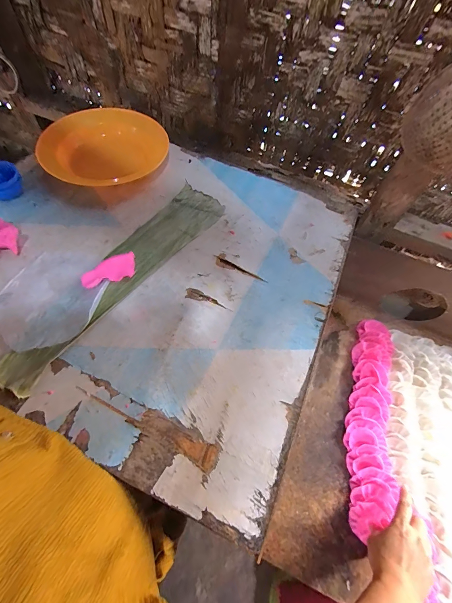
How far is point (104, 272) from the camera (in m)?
0.397
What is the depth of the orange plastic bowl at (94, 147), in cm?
52.5
